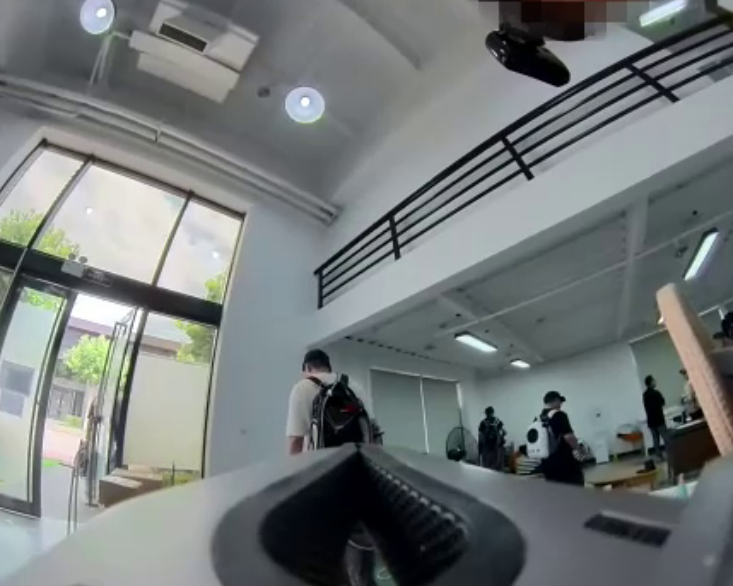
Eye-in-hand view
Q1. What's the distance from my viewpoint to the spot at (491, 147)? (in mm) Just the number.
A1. 2386

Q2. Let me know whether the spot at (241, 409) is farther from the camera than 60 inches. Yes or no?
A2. Yes

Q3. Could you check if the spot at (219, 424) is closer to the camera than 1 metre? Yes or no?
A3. No

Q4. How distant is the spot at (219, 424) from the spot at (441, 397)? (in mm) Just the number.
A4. 4742

